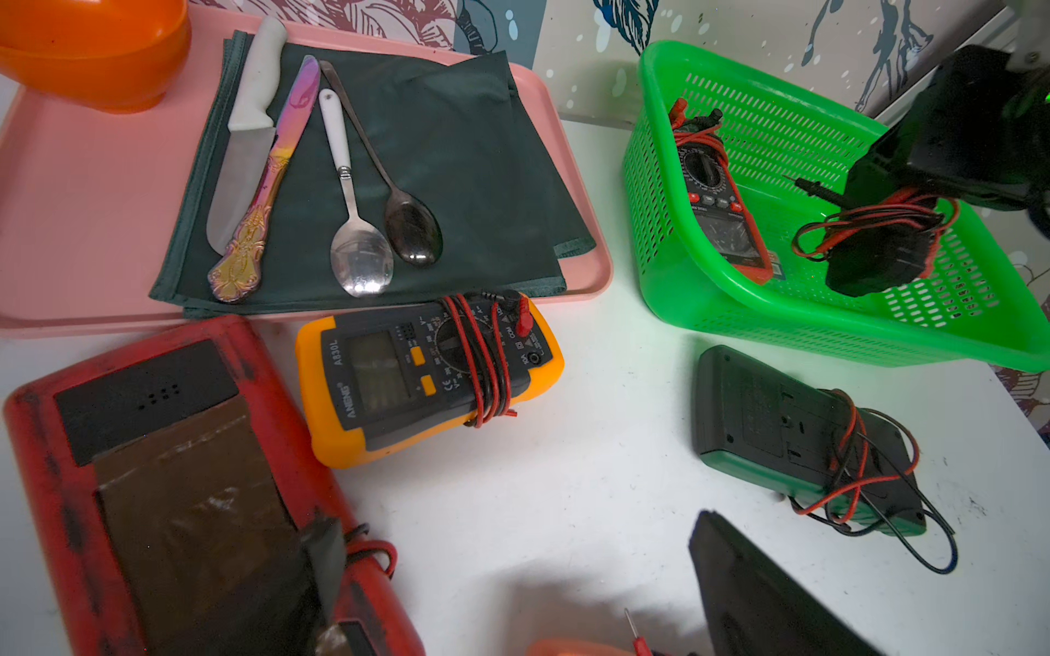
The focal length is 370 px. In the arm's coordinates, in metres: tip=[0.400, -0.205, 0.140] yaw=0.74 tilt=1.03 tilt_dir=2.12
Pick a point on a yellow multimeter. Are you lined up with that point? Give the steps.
Yellow multimeter: pixel (384, 372)
Where the gripper would land, going straight down: (448, 539)
Error right in the picture ≈ -0.045 m
Error up in the picture ≈ 0.068 m
Picture right, in the arm's axes = (cos(yaw), sin(yaw)) = (cos(0.74), sin(0.74)) = (0.738, 0.674)
Picture up, in the arm's axes = (-sin(yaw), cos(yaw)) = (-0.674, 0.738)
Move = error right × picture right + error up × picture up = -0.045 × (0.738, 0.674) + 0.068 × (-0.674, 0.738) = (-0.079, 0.020) m
Target = tip + move = (0.400, -0.205) + (-0.079, 0.020) = (0.321, -0.185) m
Length of the move = √((-0.079)² + 0.020²) = 0.081 m
Lined up (within 0.02 m)? 0.081 ≥ 0.02, so no
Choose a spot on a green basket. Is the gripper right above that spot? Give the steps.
Green basket: pixel (898, 331)
Where the gripper would land, going straight down: (448, 539)
Error right in the picture ≈ 0.270 m
Error up in the picture ≈ 0.110 m
Picture right, in the arm's axes = (cos(yaw), sin(yaw)) = (cos(0.74), sin(0.74)) = (0.738, 0.674)
Picture up, in the arm's axes = (-sin(yaw), cos(yaw)) = (-0.674, 0.738)
Move = error right × picture right + error up × picture up = 0.270 × (0.738, 0.674) + 0.110 × (-0.674, 0.738) = (0.125, 0.263) m
Target = tip + move = (0.400, -0.205) + (0.125, 0.263) = (0.525, 0.058) m
Length of the move = √(0.125² + 0.263²) = 0.291 m
Lined up (within 0.02 m)? 0.291 ≥ 0.02, so no
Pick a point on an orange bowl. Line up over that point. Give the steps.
Orange bowl: pixel (85, 64)
Where the gripper would land, going straight down: (448, 539)
Error right in the picture ≈ -0.226 m
Error up in the picture ≈ 0.211 m
Picture right, in the arm's axes = (cos(yaw), sin(yaw)) = (cos(0.74), sin(0.74)) = (0.738, 0.674)
Picture up, in the arm's axes = (-sin(yaw), cos(yaw)) = (-0.674, 0.738)
Move = error right × picture right + error up × picture up = -0.226 × (0.738, 0.674) + 0.211 × (-0.674, 0.738) = (-0.309, 0.003) m
Target = tip + move = (0.400, -0.205) + (-0.309, 0.003) = (0.091, -0.202) m
Length of the move = √((-0.309)² + 0.003²) = 0.309 m
Lined up to begin with (within 0.02 m)? 0.309 ≥ 0.02, so no
